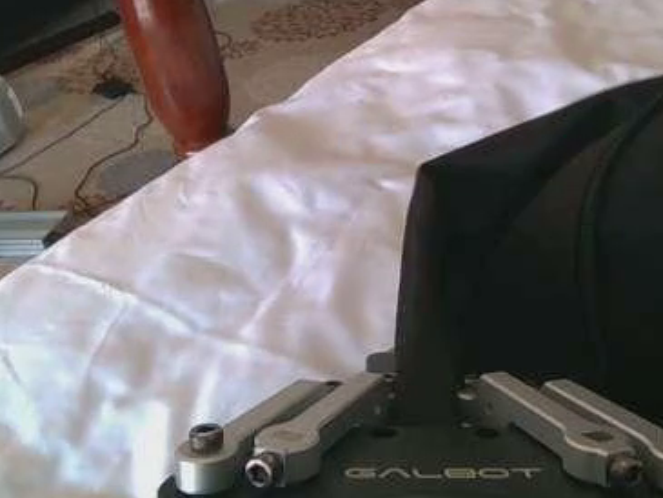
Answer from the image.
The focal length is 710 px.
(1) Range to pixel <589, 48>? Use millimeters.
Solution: 657 mm from the camera.
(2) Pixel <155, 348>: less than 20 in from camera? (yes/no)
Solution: Yes
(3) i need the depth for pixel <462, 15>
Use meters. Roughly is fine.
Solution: I'd say 0.80 m.
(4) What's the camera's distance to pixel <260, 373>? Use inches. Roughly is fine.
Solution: I'd estimate 16 in.
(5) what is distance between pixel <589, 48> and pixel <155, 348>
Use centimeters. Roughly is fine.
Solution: It's about 49 cm.
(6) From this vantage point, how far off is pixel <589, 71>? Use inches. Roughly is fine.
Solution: Its depth is about 24 in.
